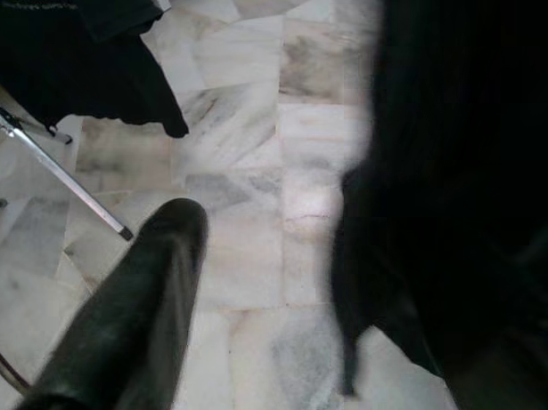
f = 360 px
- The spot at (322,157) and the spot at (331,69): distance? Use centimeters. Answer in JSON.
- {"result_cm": 31.2}
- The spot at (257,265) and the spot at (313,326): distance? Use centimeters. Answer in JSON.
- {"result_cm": 18.4}
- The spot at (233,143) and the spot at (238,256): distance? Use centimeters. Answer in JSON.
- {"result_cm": 33.2}
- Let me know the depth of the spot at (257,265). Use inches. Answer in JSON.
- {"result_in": 32.8}
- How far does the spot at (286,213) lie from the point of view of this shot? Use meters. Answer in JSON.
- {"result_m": 0.878}
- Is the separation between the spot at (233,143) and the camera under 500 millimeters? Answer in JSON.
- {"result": false}
